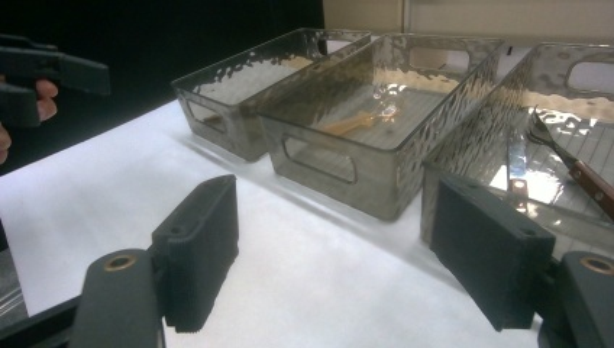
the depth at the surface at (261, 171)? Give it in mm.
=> 360 millimetres or so.
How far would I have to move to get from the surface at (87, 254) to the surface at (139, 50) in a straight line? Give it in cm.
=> Somewhere around 86 centimetres.
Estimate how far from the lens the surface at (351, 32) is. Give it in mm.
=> The surface at (351, 32) sits about 485 millimetres away.
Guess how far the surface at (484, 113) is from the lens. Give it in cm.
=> Looks like 27 centimetres.
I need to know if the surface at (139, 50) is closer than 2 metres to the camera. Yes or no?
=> yes
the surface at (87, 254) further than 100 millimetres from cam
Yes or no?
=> yes
